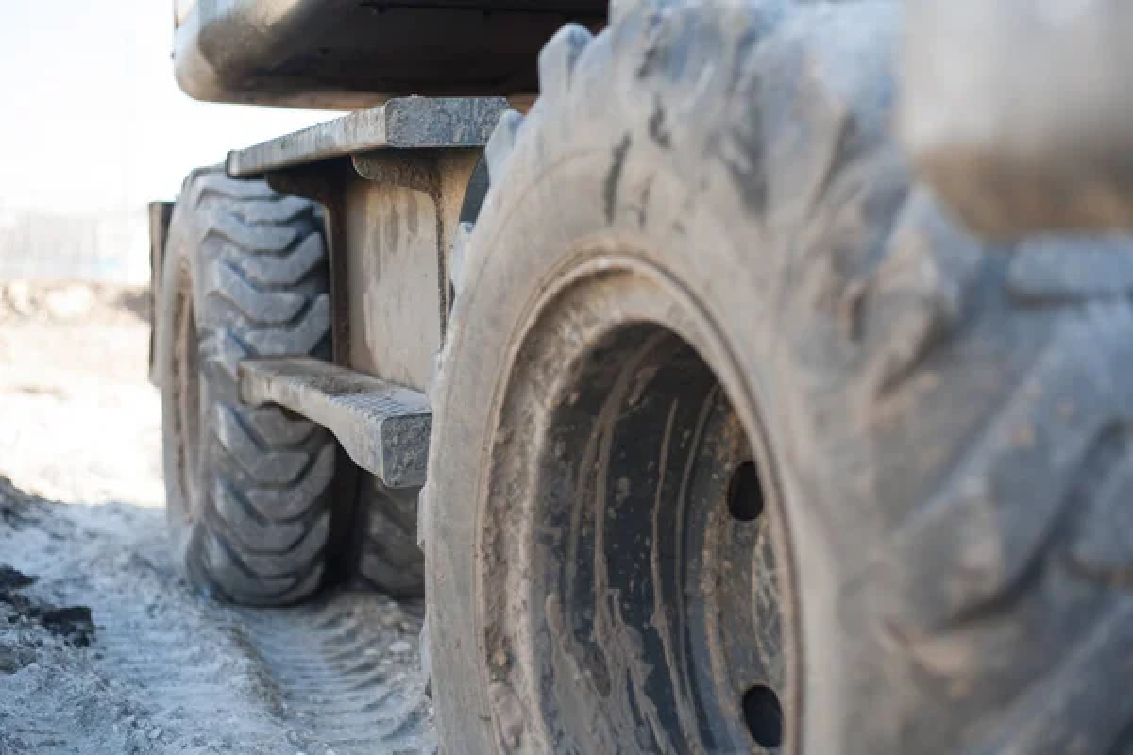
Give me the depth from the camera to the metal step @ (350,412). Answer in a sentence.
Its depth is about 3.84 metres.

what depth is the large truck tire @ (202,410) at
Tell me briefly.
Roughly 5.01 metres.

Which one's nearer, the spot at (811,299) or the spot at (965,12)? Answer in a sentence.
I'd say the spot at (965,12).

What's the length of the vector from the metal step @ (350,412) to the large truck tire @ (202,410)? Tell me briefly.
Straight line: 1.27 metres.

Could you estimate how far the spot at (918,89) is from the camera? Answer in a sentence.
It's roughly 1.99 metres from the lens.

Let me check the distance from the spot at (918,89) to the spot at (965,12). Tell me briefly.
About 0.09 metres, straight-line.

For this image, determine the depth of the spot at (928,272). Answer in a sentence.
It's about 2.24 metres away.

